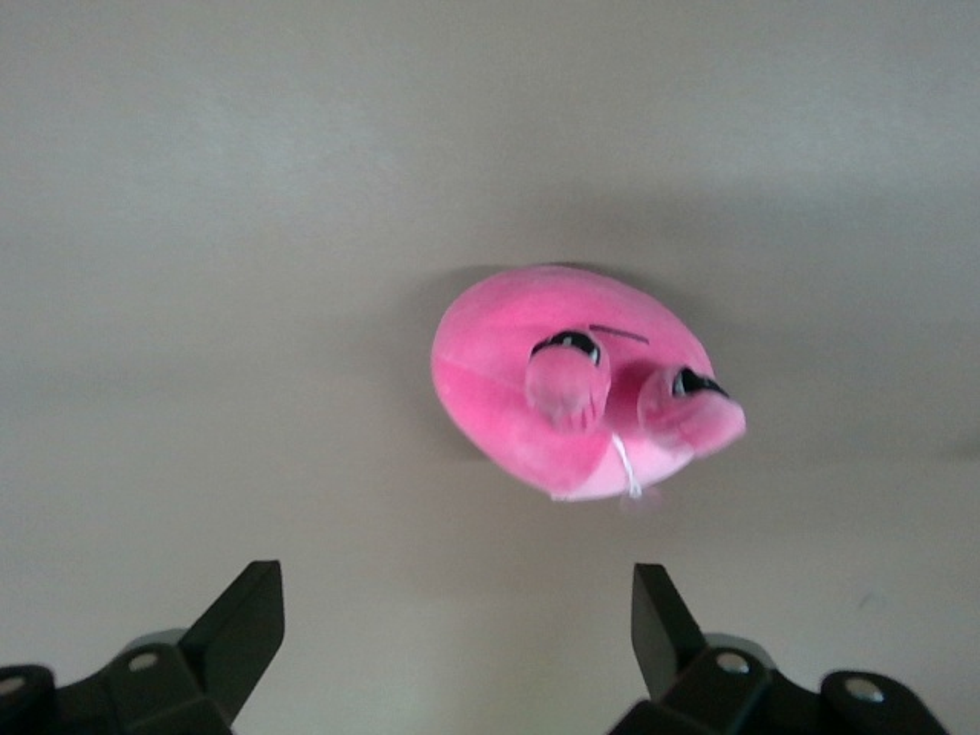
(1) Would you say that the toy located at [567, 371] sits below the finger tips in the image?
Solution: no
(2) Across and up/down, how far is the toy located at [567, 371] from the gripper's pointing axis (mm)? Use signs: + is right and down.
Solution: [+44, -54]
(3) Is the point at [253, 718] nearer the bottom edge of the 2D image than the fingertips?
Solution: yes
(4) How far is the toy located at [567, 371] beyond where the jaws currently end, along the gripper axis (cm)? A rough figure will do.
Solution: 12
